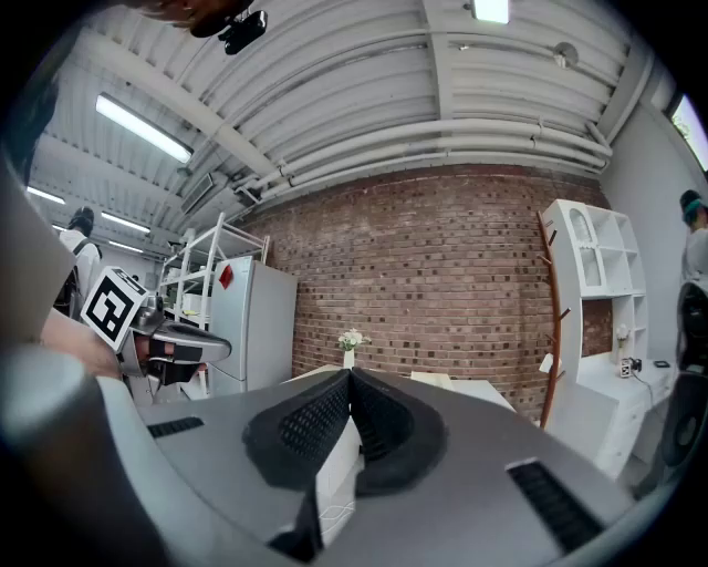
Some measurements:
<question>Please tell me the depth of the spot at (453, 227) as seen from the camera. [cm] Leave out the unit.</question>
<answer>114.5</answer>
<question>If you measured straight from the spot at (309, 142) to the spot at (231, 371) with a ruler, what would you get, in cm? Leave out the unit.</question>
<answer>217.5</answer>
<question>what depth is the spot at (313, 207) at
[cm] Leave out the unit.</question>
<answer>167.8</answer>
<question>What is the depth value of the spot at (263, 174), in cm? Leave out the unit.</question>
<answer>158.3</answer>
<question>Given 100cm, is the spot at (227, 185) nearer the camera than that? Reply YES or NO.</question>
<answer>NO.</answer>
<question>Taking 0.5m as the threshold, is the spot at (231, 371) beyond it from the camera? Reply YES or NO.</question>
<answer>YES.</answer>
